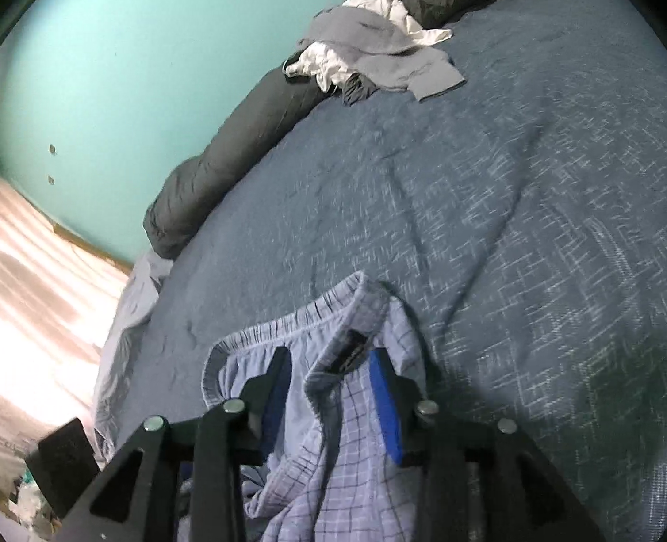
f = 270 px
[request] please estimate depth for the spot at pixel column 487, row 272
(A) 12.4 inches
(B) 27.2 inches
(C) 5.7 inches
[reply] (C) 5.7 inches
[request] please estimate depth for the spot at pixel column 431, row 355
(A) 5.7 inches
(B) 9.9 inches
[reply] (A) 5.7 inches
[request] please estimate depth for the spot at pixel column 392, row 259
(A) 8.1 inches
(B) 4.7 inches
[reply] (A) 8.1 inches
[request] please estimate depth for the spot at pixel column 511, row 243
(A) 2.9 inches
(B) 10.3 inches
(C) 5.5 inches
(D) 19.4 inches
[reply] (C) 5.5 inches
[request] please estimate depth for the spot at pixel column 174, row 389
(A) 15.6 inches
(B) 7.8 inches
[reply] (A) 15.6 inches
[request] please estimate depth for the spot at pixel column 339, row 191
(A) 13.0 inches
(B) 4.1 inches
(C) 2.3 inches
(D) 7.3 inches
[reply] (A) 13.0 inches
